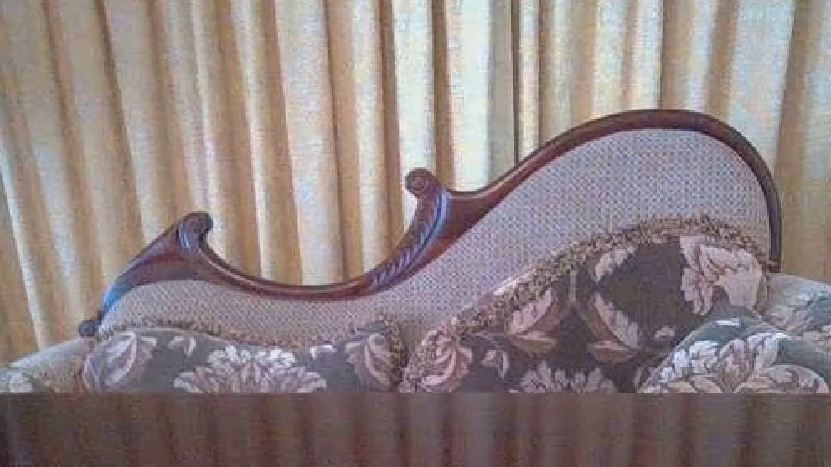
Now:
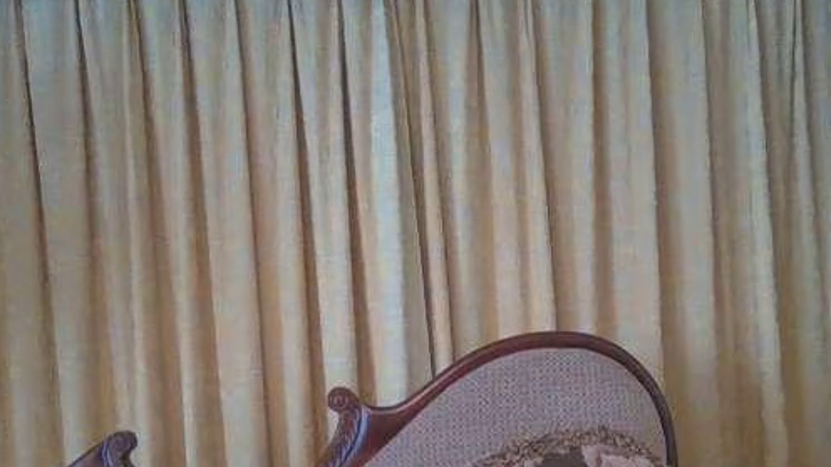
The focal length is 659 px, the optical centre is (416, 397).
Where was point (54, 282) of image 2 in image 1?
[116, 52]
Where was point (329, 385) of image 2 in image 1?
[406, 170]
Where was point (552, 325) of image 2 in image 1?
[656, 103]
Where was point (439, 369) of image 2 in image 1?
[525, 153]
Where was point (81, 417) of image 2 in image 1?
[155, 203]
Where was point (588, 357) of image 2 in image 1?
[696, 140]
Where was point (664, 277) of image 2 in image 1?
[796, 50]
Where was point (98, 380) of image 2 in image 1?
[169, 164]
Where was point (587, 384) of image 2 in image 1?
[692, 170]
